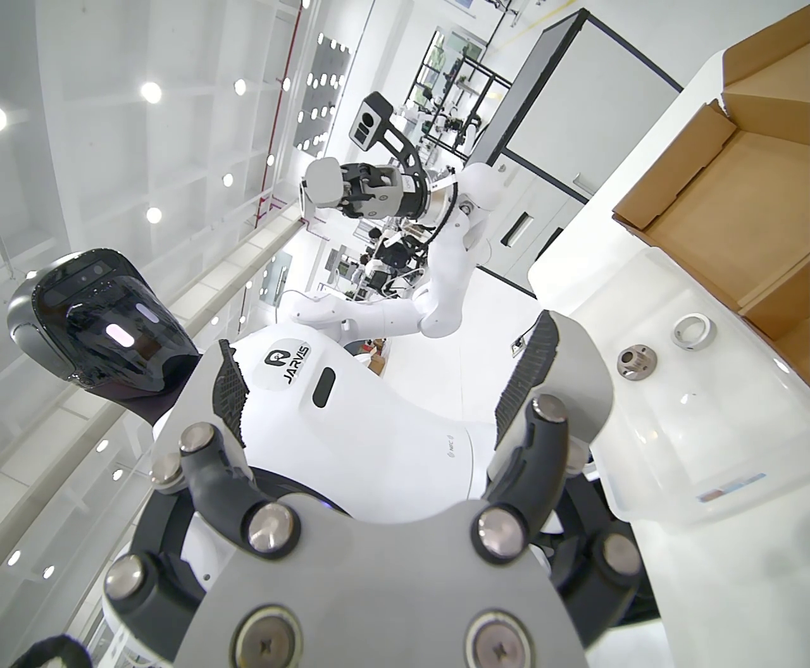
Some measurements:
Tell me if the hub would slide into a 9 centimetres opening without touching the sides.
yes
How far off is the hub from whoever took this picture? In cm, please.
42.1
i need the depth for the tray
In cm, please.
35.0
